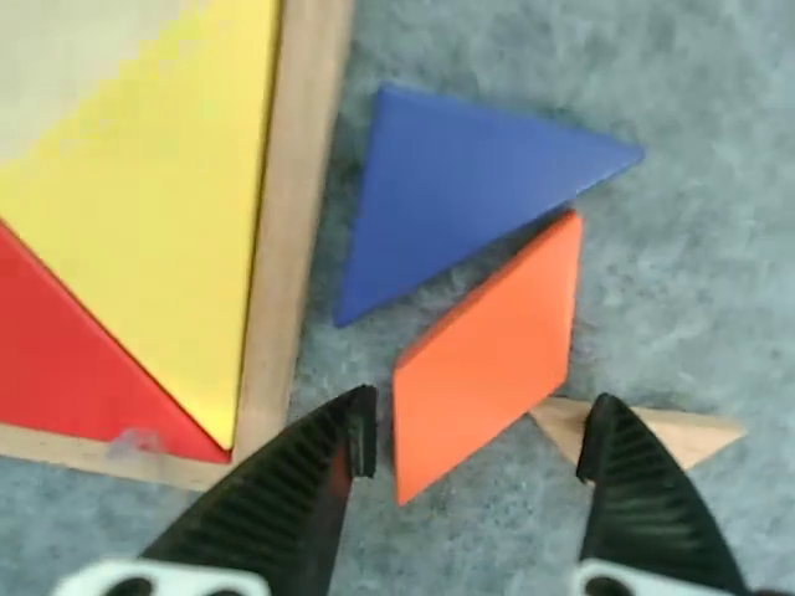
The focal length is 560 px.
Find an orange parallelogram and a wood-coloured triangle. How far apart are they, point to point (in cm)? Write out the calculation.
Orange parallelogram: at (491, 354), depth ≈ 11.1 cm
Wood-coloured triangle: at (686, 436), depth ≈ 12.0 cm
Gap across the image ≈ 4.7 cm
Depth gap = 12.0 − 11.1 = 0.9 cm
Straight-line distance = √(gap across the image² + depth gap²) = √(4.7² + 0.9²) = 4.8 cm
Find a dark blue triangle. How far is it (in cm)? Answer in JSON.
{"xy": [460, 191], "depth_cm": 10.0}
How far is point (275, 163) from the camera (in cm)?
9.8
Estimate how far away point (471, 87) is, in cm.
10.0
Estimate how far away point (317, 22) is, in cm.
8.9
